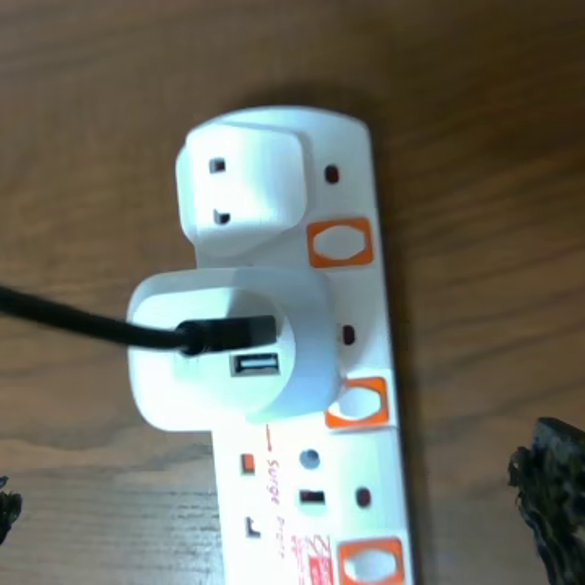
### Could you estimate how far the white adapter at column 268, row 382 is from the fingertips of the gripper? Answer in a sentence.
The separation between the fingertips and the white adapter at column 268, row 382 measures 5.7 cm.

